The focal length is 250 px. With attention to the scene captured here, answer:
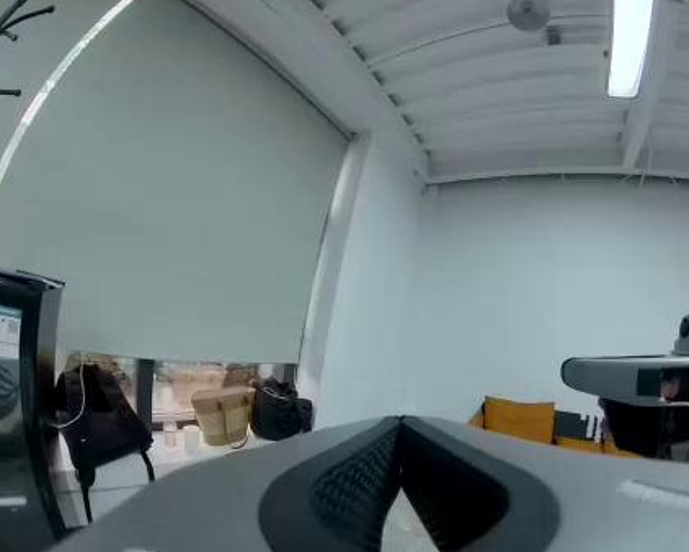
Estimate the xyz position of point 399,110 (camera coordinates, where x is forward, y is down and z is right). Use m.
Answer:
(1.922, -1.452, 0.409)

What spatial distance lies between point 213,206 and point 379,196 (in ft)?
3.972

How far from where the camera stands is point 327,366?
61.13 inches

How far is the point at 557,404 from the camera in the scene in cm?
129.2

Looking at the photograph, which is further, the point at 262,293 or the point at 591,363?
the point at 262,293

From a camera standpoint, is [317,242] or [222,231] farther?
[317,242]

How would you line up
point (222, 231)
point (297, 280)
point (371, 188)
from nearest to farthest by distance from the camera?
point (222, 231) → point (297, 280) → point (371, 188)

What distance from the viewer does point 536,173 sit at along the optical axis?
1794 mm

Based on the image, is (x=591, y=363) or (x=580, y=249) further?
(x=580, y=249)

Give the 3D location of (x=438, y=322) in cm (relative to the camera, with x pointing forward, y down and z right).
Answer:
(213.0, 42.9, 85.7)

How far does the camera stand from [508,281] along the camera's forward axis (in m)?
1.817

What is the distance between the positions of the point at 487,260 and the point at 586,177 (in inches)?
50.92

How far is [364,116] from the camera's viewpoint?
1.786 meters

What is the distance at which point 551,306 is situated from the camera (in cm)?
153.4

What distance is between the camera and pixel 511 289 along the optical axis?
1.780m

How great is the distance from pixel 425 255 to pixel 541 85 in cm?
179.0

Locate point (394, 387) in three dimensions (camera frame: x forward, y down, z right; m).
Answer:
(2.140, 1.054, 0.438)

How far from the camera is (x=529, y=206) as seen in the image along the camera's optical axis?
1.840 metres

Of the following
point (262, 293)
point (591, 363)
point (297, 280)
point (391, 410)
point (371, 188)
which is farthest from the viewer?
point (391, 410)

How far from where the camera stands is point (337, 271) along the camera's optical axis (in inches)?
64.99

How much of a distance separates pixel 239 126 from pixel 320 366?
1.496m

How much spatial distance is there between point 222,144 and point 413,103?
1529 mm

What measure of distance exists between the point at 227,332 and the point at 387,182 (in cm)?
163.4
